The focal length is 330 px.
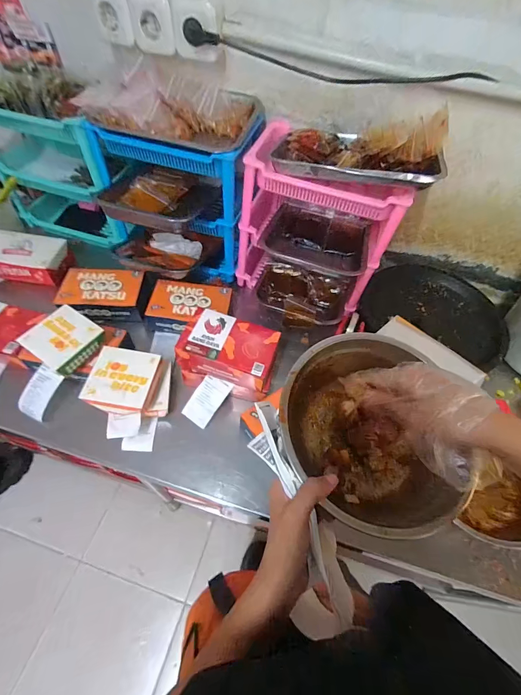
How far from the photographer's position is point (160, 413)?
62.9 centimetres

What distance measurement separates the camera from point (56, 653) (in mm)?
1067

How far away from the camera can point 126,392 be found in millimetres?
573

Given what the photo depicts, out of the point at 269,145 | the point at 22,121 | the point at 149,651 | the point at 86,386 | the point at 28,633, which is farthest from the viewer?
the point at 28,633

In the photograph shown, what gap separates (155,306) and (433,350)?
562mm

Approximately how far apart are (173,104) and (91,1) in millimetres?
212

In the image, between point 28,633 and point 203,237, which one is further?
point 28,633

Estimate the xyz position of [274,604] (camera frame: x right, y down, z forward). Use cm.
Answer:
(1.2, 21.9, 28.1)

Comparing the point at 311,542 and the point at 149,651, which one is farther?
the point at 149,651

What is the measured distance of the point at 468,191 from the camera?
27.69 inches

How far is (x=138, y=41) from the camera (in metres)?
0.621

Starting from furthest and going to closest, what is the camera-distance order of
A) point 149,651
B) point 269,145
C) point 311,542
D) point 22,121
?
point 149,651 → point 22,121 → point 269,145 → point 311,542

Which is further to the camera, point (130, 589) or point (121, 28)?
point (130, 589)

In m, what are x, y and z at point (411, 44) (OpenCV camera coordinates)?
(0.256, -0.513, 0.558)

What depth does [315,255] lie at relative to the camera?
2.312 ft

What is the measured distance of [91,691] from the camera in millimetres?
1071

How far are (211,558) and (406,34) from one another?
4.930 ft

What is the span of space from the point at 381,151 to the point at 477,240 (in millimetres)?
360

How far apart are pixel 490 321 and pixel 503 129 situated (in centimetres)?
38.8

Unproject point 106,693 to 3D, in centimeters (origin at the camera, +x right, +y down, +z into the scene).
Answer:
(-50.0, 112.4, 107.0)

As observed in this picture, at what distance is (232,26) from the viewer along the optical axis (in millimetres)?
592

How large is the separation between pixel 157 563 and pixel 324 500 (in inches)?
46.59

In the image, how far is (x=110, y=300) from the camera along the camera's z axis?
73.4 cm
